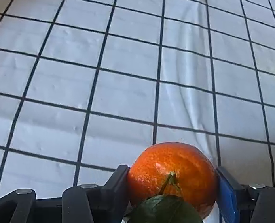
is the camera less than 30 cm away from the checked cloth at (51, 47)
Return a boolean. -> true
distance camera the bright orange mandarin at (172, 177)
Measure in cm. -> Around 12.6 cm.
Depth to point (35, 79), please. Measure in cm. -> Maybe 20.5 cm.
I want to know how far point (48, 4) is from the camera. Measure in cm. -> The depth is 24.8 cm.
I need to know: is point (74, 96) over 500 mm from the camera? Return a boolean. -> false
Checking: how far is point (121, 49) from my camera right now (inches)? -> It's 9.3 in away.
